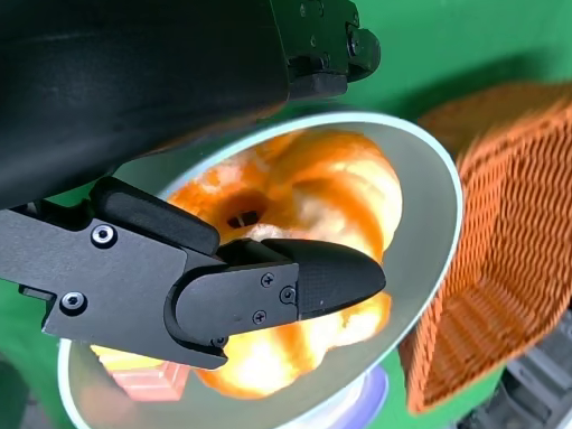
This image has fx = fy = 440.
[INFO] camera range to the spot at pixel (226, 271): 0.107 meters
[INFO] camera range to the spot at pixel (486, 366): 0.415 meters
[INFO] camera range to the spot at pixel (302, 292): 0.121 meters
